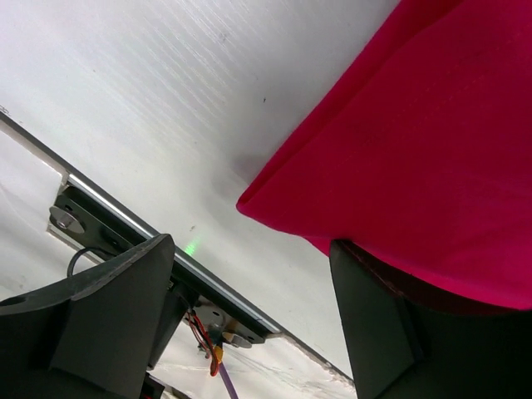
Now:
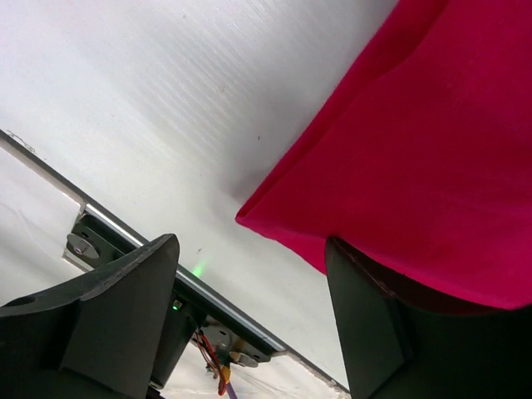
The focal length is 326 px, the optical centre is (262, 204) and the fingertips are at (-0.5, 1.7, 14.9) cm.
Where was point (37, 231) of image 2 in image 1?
[19, 203]
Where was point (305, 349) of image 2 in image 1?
[301, 332]
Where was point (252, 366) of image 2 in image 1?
[245, 346]
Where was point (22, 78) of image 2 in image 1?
out of view
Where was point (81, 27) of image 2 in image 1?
out of view
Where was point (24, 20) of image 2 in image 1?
out of view
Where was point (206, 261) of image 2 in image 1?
[200, 239]
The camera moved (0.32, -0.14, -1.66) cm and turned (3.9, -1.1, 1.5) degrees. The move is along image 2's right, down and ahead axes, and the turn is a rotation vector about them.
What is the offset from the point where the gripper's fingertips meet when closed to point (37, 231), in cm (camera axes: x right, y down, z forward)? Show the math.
In image 1: (19, 203)
Lens distortion: small
Without the rotation = (19, 203) rotated by (-3.9, 1.1, -1.5) degrees = (28, 231)
Shift in x = 28 - 37 = -9 px, too small to triangulate
Estimated depth ≈ 29.3 cm
Right of the camera ≈ -20.5 cm
Down from the camera ≈ 2.4 cm
Offset = (right, down, depth) - fingertips = (-20.5, 2.4, 29.3) - (-0.5, 1.7, 14.9) = (-20.0, 0.7, 14.4) cm
Would closing now pinch that exact spot? no
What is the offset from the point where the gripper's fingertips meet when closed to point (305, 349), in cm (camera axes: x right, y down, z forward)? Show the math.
In image 1: (301, 332)
Lens distortion: small
Without the rotation = (301, 332) rotated by (-3.9, 1.1, -1.5) degrees = (312, 358)
Shift in y = 358 - 349 = 9 px, too small to triangulate
Estimated depth ≈ 26.0 cm
Right of the camera = (x - centre x) · depth / focal length = (305 - 262) · 26.0 / 326 = 3.4 cm
Down from the camera = (y - centre y) · depth / focal length = (349 - 204) · 26.0 / 326 = 11.6 cm
Offset = (right, down, depth) - fingertips = (3.4, 11.6, 26.0) - (-0.5, 1.7, 14.9) = (3.9, 9.9, 11.1) cm
Would closing now pinch that exact spot? no
